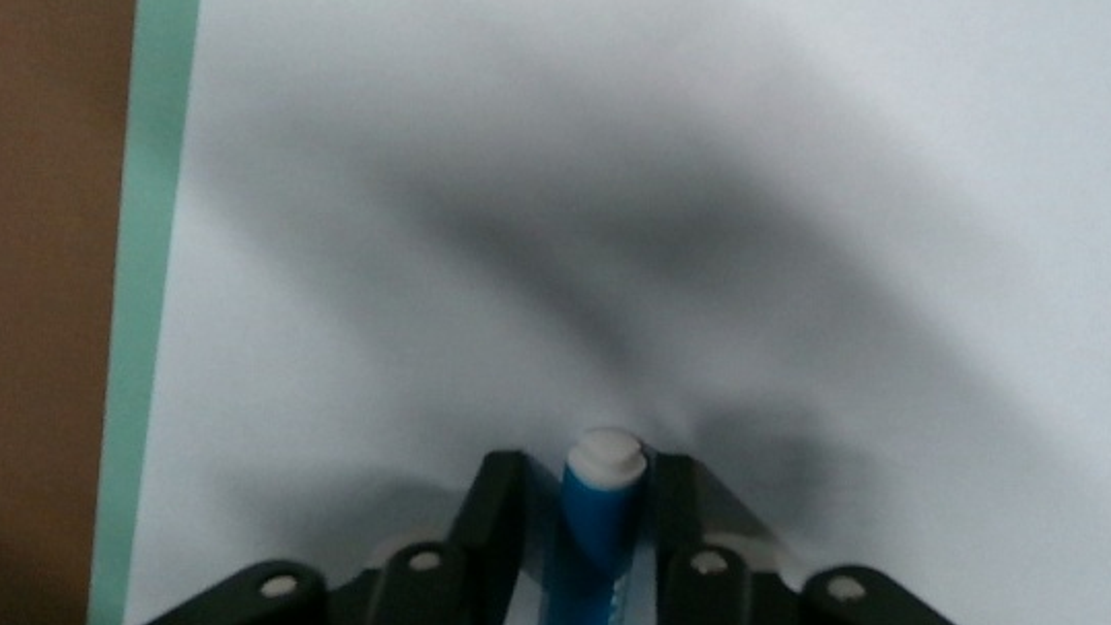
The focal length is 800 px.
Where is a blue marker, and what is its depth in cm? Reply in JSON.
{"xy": [602, 491], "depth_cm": 14.5}
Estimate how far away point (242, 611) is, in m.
0.10
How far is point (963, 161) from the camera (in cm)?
14.8
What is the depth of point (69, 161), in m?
0.15
